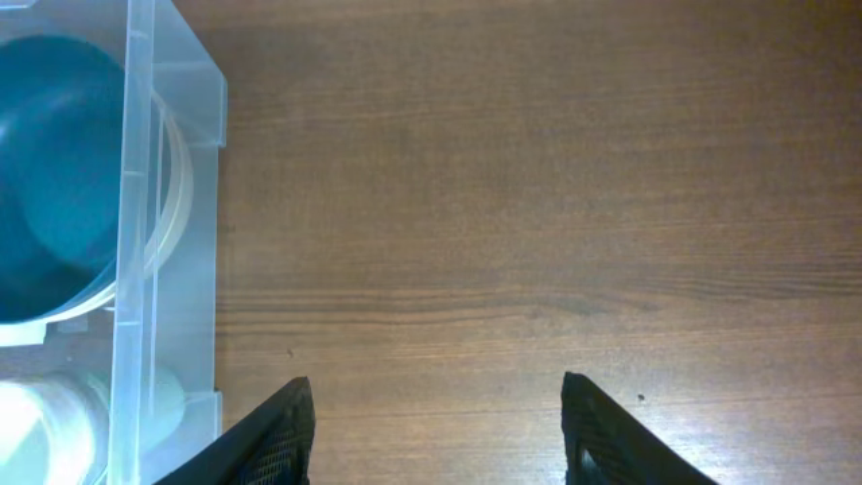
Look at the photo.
Right or left: which way to slide the gripper toward the container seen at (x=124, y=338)?
Left
How far is the container in front of your fingers, counting only the direction they point?
10.9 centimetres
